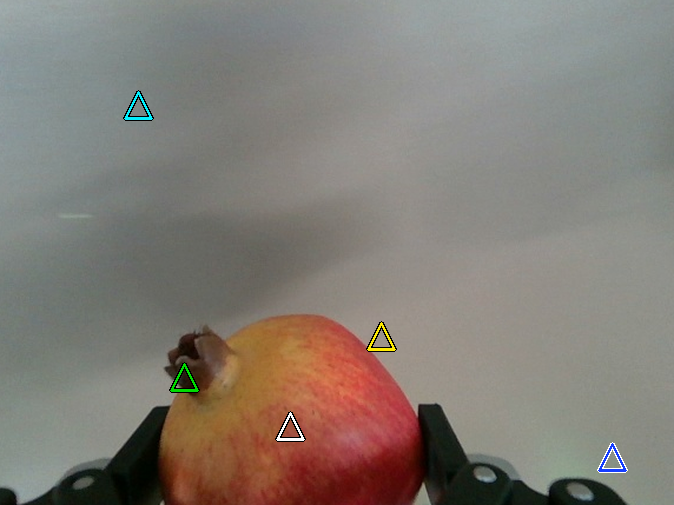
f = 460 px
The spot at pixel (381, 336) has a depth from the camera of 0.330 m.
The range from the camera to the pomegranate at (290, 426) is 0.112 m.
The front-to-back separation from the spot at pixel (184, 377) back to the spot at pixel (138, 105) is 0.112 m.
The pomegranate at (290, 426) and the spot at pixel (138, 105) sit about 0.194 m from each other.
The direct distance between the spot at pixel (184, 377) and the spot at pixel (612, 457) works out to 0.449 m.
